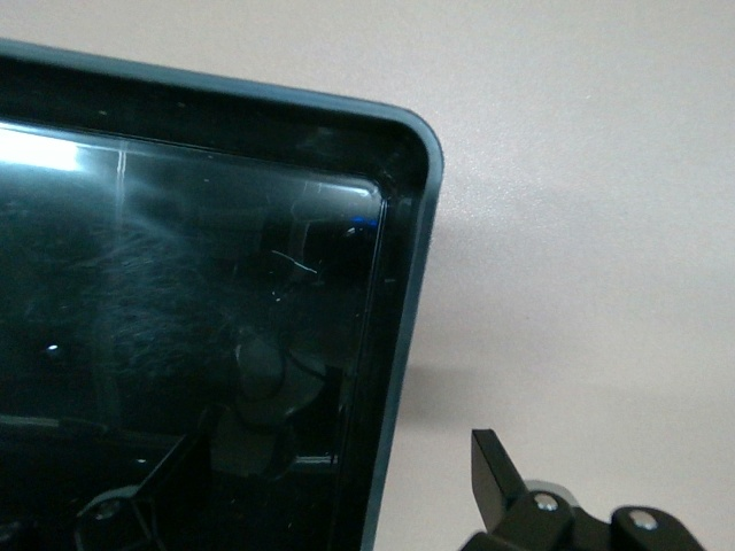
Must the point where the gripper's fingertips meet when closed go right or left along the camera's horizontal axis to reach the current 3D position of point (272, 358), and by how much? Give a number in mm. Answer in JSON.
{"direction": "left", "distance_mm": 38}

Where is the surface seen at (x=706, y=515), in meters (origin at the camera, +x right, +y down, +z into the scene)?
(0.177, 0.126, 0.233)

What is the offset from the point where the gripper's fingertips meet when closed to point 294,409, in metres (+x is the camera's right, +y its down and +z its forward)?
(-0.028, 0.007, 0.062)

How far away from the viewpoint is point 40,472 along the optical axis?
0.228 m

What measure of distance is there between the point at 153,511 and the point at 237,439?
11.8 cm

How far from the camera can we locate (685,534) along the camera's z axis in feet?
0.299

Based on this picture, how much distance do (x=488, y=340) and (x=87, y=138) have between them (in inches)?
8.34

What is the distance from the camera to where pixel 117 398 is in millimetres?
223

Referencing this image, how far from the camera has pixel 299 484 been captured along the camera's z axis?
0.232m

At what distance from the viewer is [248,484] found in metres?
0.232

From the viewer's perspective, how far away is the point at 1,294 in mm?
214

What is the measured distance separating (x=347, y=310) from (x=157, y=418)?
112 millimetres

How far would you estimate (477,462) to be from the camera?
139 millimetres

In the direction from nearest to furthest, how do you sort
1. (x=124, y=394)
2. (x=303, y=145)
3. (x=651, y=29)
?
(x=303, y=145) → (x=651, y=29) → (x=124, y=394)

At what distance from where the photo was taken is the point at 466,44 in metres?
0.197

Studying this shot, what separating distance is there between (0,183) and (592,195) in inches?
10.93

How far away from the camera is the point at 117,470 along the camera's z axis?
229 mm

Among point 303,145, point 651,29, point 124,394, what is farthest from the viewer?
point 124,394

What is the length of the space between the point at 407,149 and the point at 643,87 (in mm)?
142

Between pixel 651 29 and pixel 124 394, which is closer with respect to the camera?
pixel 651 29

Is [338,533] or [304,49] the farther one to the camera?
[338,533]

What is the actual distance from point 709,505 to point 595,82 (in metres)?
0.224

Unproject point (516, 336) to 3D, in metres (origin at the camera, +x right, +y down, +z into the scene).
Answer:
(0.072, 0.029, 0.218)

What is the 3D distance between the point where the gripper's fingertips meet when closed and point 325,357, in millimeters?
62

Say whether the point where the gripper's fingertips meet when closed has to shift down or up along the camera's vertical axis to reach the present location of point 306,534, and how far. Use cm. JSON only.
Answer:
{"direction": "down", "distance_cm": 7.8}

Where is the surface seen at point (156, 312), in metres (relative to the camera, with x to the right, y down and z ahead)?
(-0.105, 0.017, 0.218)
